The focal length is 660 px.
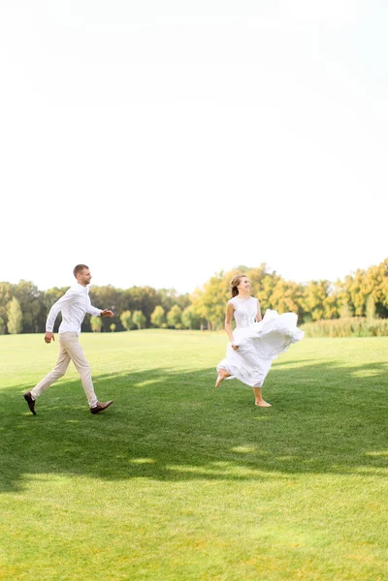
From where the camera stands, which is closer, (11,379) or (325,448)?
(325,448)

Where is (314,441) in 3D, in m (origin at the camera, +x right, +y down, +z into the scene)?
(1.61, 2.01, 8.77)

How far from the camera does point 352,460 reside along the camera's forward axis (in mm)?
7762

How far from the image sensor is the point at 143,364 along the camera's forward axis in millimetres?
16750

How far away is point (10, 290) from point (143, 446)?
5602cm

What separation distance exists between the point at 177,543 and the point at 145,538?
0.31 m

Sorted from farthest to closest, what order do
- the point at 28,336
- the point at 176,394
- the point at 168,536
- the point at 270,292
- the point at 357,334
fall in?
the point at 270,292, the point at 28,336, the point at 357,334, the point at 176,394, the point at 168,536

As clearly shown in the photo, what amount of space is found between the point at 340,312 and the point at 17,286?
33.3 metres

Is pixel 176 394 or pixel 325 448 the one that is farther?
pixel 176 394

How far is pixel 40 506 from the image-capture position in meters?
6.55

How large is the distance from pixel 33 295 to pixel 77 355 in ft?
174

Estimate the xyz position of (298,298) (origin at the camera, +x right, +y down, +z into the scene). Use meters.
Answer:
(11.84, 0.94, 74.69)

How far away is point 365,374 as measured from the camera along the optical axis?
13.2 meters

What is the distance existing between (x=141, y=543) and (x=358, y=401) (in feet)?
20.5

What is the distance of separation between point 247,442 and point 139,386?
491cm

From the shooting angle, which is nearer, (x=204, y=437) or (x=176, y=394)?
(x=204, y=437)

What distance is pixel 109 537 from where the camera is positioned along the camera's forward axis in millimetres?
5633

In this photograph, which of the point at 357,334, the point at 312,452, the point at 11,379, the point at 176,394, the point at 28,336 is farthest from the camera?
the point at 28,336

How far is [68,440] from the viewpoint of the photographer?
9.52 m

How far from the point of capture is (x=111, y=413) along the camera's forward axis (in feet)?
36.5

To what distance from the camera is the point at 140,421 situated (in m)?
10.5

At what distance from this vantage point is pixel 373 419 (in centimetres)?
973

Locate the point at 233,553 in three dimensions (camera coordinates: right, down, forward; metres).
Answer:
(0.31, 2.07, 5.18)
